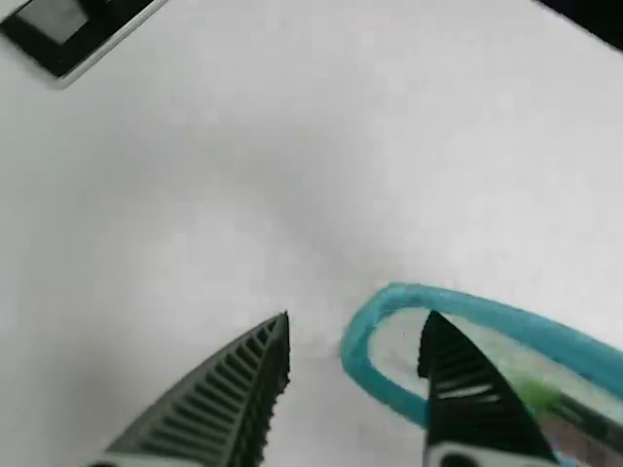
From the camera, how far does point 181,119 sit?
355 mm

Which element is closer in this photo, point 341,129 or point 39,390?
point 39,390

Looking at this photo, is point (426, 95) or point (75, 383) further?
point (426, 95)

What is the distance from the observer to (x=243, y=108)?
0.364 meters

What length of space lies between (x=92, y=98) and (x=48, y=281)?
0.491 feet

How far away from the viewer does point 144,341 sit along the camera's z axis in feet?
0.981

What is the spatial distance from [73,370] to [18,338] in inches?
1.73

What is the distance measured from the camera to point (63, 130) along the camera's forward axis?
1.129 feet

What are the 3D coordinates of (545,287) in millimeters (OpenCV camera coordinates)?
(178, 40, 335)

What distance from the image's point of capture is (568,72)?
393mm

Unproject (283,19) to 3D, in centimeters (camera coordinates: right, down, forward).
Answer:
(-2.5, -19.3, 39.5)

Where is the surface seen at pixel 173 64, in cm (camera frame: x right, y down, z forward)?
(-11.5, -14.3, 37.0)

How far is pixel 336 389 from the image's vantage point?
0.308 meters

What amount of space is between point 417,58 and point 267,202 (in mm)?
192

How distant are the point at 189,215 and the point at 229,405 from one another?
0.247 m

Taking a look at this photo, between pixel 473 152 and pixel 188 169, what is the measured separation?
0.761 ft

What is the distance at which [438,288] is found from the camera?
32.1cm

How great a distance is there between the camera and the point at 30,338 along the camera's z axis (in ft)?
0.967

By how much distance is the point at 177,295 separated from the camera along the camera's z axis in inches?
12.16

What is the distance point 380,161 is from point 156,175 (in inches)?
6.91
